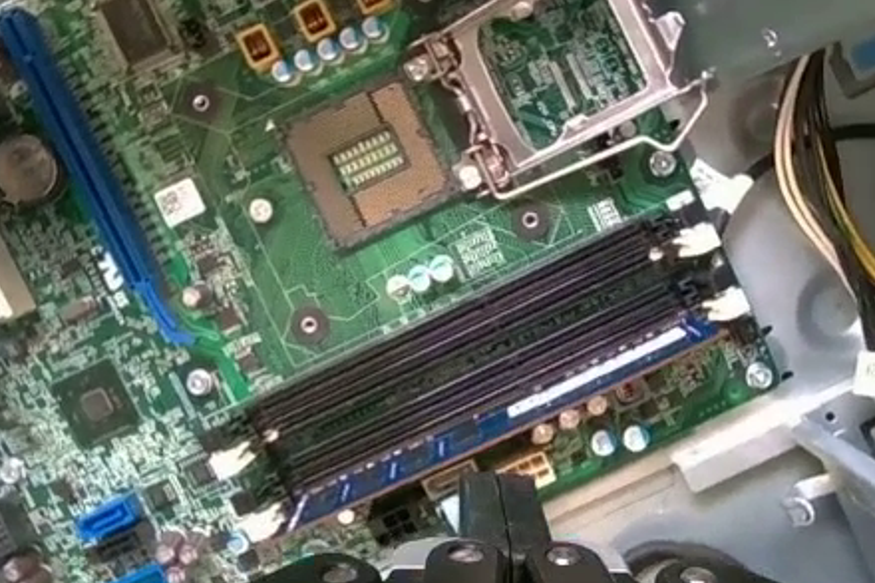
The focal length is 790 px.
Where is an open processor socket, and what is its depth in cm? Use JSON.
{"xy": [372, 158], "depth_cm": 23.7}
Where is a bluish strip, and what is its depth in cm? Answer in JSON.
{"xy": [502, 414], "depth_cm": 22.1}
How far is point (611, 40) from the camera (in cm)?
23.5
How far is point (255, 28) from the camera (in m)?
0.228
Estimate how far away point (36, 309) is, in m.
0.242
